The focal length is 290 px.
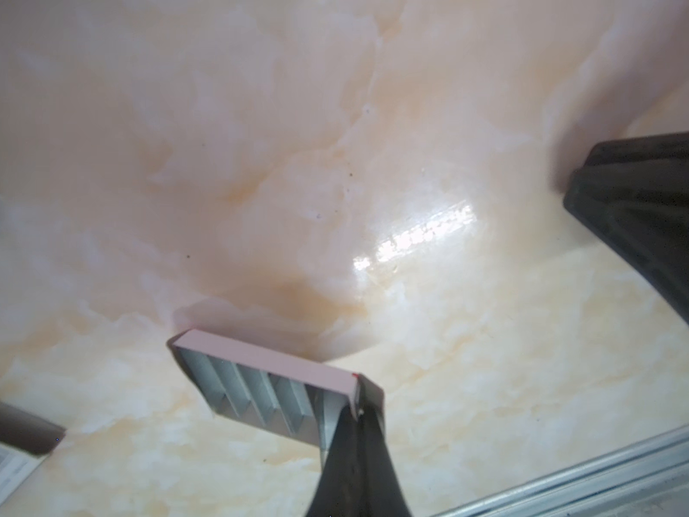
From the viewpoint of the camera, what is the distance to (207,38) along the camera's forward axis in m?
0.08

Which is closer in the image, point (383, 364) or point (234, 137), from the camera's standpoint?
point (234, 137)

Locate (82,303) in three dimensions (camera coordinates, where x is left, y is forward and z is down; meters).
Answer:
(0.095, 0.109, 0.015)

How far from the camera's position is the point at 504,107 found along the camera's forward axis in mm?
92

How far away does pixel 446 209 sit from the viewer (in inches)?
4.13

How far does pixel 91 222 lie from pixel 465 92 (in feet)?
0.41

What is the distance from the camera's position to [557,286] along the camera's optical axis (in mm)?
124

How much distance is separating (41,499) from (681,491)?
412 millimetres

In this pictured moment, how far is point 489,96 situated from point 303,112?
0.06 meters

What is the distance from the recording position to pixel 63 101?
0.08 meters

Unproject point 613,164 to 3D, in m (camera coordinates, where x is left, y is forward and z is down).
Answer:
(-0.088, 0.091, -0.029)

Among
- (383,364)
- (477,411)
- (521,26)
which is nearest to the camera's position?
(521,26)

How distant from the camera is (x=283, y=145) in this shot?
9.2 centimetres

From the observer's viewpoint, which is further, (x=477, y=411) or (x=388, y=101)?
(x=477, y=411)

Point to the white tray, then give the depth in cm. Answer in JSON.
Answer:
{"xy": [266, 363], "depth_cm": 9.2}

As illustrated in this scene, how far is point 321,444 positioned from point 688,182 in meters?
0.13

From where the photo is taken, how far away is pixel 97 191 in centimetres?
9.3

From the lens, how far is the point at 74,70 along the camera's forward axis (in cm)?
8.0
